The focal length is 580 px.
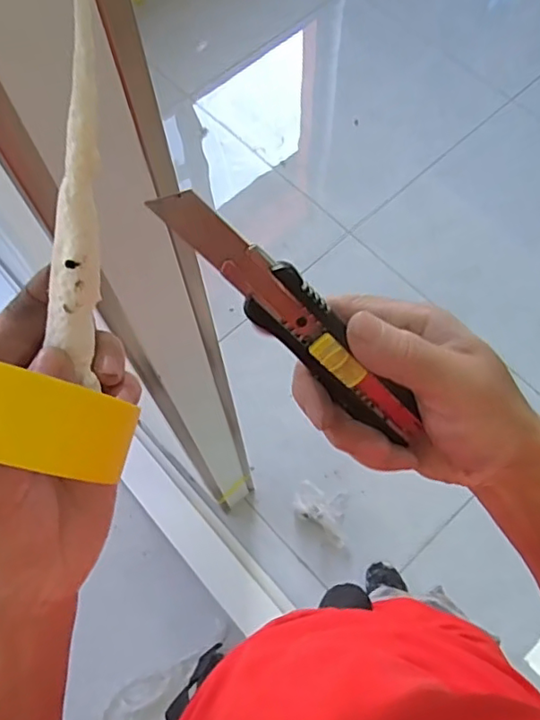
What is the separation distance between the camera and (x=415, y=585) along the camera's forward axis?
1385mm

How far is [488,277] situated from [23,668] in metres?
1.744

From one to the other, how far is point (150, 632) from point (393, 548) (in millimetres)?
626

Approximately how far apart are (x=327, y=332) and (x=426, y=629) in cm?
35.2

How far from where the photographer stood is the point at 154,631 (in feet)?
4.465

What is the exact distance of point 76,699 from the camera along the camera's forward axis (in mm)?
1308

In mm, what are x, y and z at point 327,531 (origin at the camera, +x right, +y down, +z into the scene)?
(147, 441, 1472)

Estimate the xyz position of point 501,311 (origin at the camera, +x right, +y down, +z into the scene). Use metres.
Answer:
(0.686, -0.144, 1.726)

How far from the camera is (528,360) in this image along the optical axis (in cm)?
166.2

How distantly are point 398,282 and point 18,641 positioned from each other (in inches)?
62.04

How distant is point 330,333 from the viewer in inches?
10.78

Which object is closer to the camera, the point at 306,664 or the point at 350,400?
the point at 350,400

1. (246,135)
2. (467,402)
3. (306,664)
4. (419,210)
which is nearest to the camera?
(467,402)

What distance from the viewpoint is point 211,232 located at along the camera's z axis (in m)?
0.248

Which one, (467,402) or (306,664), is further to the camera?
(306,664)

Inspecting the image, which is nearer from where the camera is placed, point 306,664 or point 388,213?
point 306,664

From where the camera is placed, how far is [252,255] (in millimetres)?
255

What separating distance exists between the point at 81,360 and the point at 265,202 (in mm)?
1676

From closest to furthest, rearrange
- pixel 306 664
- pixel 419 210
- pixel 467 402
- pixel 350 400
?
pixel 467 402 → pixel 350 400 → pixel 306 664 → pixel 419 210

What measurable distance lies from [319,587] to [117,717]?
0.551 meters

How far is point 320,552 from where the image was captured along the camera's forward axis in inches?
56.95

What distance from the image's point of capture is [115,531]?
1.442 m

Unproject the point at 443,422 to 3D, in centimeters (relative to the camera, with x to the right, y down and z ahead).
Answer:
(8.3, 3.0, 27.7)
